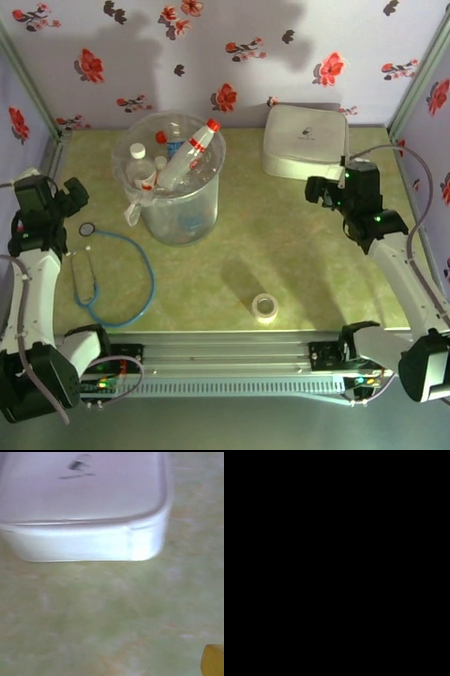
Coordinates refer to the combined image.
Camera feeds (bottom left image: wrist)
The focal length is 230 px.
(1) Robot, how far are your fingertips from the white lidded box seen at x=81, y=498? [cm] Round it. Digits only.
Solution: 25
